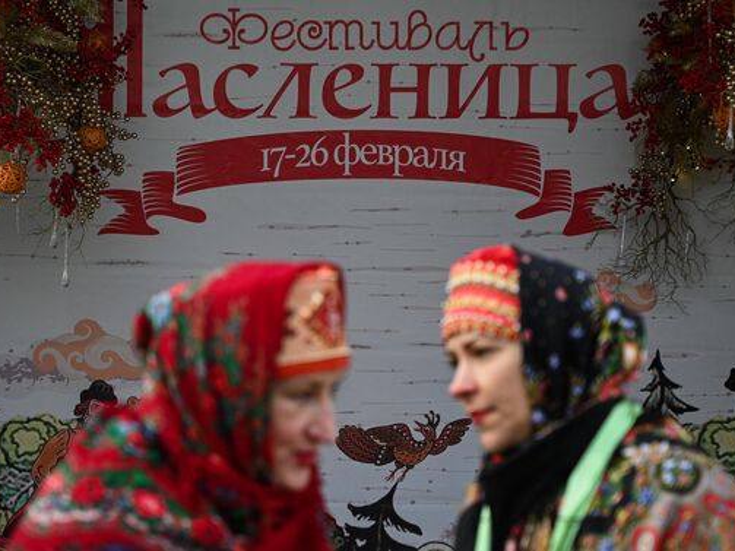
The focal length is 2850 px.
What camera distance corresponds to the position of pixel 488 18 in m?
12.1

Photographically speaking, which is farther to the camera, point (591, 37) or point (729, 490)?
point (591, 37)

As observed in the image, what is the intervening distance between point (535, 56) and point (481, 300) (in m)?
6.31

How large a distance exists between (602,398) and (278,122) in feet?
21.2

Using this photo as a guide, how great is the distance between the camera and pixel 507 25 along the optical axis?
1206 cm

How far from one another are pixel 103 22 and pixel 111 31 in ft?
0.94

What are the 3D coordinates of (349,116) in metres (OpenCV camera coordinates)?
(-0.07, -0.67, 12.08)

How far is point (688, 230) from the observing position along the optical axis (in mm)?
11956

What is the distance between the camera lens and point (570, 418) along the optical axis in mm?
5751

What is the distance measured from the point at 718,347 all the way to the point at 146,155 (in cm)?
255

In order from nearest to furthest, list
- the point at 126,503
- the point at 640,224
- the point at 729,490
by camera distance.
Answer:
the point at 126,503 → the point at 729,490 → the point at 640,224

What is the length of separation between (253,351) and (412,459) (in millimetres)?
7806

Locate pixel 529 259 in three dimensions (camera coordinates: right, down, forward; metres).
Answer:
(0.34, -0.03, 5.91)

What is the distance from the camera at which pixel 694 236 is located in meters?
12.0

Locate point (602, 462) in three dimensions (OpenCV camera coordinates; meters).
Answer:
(0.47, 0.37, 5.69)

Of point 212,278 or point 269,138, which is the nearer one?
point 212,278

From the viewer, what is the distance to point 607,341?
18.7 feet

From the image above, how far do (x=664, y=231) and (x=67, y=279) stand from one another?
250 cm

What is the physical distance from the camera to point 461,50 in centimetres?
1207

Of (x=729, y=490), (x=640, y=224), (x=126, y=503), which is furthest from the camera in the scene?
(x=640, y=224)

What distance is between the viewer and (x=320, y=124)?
39.6ft

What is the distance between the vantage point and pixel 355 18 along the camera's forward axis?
39.6ft
